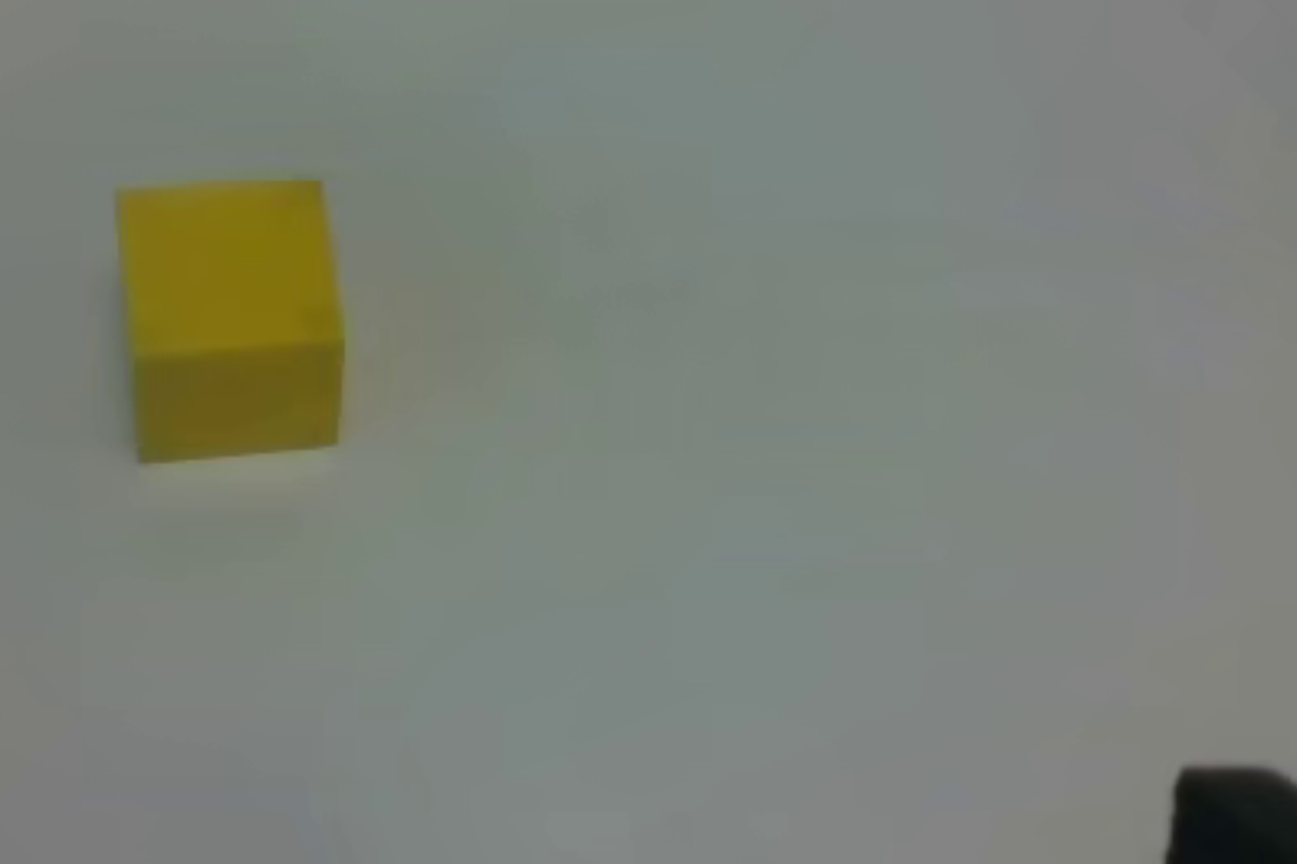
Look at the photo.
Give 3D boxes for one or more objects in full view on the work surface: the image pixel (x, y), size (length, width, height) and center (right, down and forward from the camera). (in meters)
yellow cube: [231, 297], [0.039, 0.038, 0.040], [-0.081, -0.019, 0.379] m

